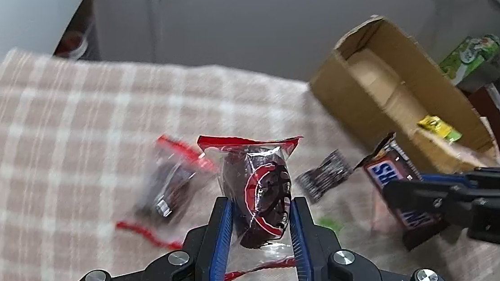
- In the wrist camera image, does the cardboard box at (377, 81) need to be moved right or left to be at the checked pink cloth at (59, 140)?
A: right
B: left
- B
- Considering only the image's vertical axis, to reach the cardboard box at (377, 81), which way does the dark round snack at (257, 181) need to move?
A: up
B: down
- A
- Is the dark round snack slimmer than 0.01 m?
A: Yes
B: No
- B
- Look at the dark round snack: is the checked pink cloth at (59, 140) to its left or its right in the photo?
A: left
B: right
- A
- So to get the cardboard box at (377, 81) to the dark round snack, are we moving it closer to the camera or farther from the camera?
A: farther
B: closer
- B
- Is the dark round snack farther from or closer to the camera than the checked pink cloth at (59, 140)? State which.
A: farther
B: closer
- B
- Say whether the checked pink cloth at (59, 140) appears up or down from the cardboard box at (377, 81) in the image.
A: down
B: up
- A
